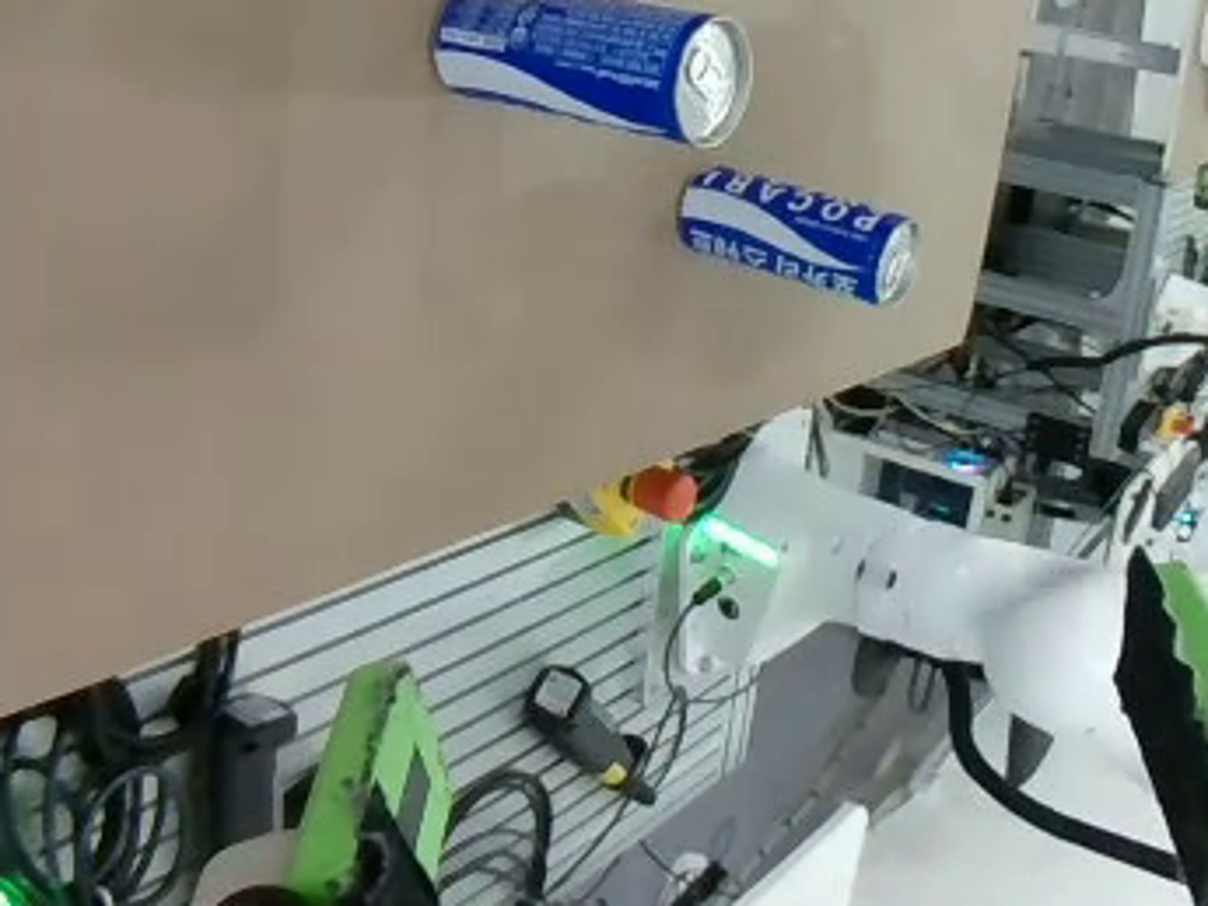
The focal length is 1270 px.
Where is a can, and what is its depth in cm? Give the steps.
Position in the image: (632, 64)
Opposite edges: (580, 116), (606, 0)
Size in the image = sqrt((606 - 580)**2 + (116 - 0)**2) = 119 px
Actual size ~ 4.8 cm
Depth = focal length * actual size / size in the image = 1270 * 4.8 / 119 = 51.2 cm
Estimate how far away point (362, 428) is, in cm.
56.0
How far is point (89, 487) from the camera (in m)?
0.44
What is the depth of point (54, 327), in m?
0.41
